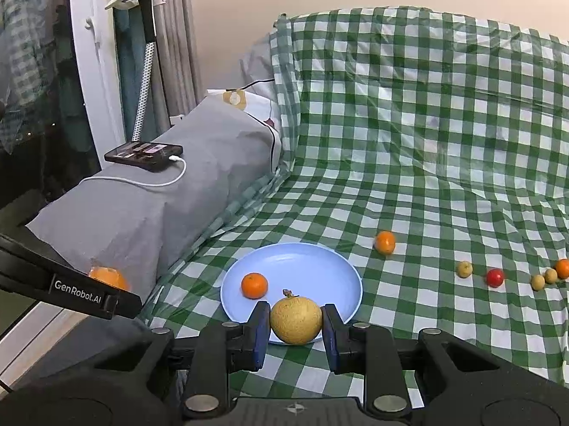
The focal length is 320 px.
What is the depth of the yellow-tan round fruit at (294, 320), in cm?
14.1
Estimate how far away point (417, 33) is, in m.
0.619
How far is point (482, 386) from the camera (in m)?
0.057
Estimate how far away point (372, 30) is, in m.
0.661
